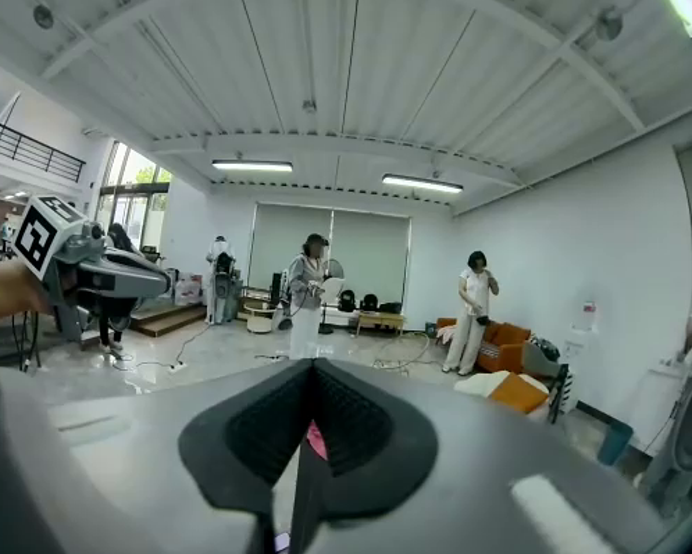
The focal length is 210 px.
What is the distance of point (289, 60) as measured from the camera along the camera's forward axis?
46.34 inches

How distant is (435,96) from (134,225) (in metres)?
7.571

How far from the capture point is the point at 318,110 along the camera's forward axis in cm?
185.0

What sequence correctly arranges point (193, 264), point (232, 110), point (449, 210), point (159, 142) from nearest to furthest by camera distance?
point (232, 110)
point (159, 142)
point (193, 264)
point (449, 210)

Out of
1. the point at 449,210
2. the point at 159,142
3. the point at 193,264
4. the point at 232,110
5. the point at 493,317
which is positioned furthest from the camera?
the point at 449,210

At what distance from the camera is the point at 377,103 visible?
5.616ft

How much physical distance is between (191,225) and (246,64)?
4230 mm

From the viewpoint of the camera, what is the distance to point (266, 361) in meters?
2.574

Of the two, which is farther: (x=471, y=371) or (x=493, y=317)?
(x=493, y=317)

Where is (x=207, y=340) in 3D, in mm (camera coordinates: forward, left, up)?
(2719, 2043, -1020)

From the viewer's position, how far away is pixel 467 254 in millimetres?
4346

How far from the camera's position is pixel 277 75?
1334 mm

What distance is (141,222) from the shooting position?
13.878 feet

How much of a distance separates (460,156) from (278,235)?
12.446 feet

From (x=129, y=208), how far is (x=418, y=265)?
27.246 ft

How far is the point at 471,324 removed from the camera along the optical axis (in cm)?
279.8

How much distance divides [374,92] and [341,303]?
3.873 metres

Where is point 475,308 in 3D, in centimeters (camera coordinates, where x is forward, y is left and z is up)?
(268.5, -174.7, -44.7)

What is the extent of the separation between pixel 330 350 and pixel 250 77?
3.698 metres

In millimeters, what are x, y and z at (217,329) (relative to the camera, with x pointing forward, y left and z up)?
(3242, 2216, -980)

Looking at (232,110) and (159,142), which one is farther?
(159,142)

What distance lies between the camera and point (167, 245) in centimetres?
405.6
